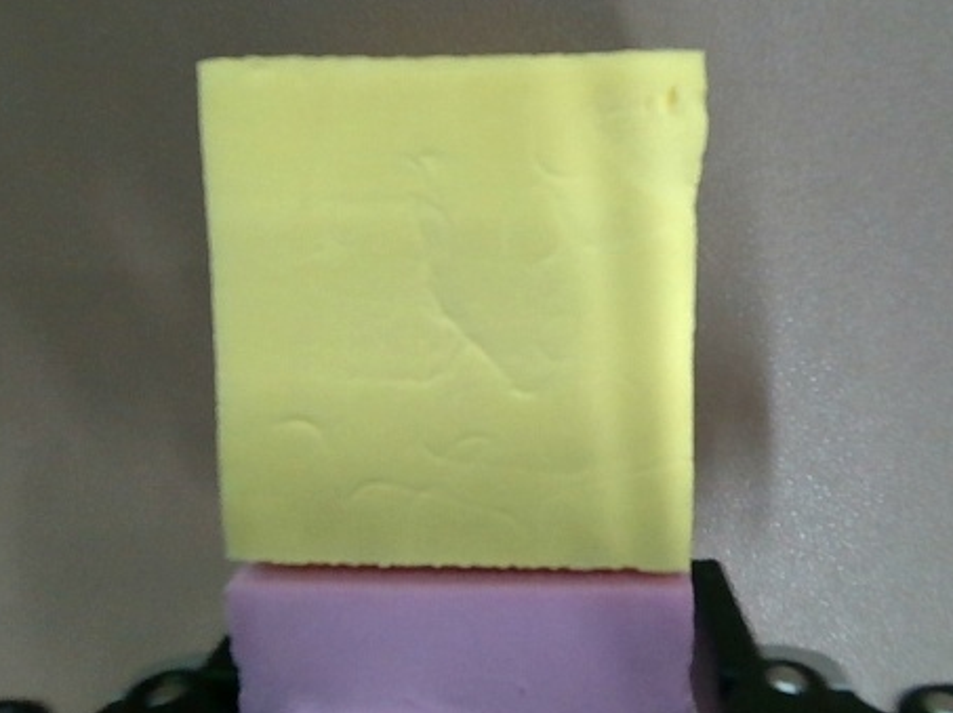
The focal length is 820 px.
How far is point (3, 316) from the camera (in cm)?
16.3
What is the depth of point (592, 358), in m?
0.102
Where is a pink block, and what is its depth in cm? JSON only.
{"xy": [455, 678], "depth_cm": 10.7}
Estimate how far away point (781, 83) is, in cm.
15.1
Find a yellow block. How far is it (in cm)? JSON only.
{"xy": [451, 310], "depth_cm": 10.2}
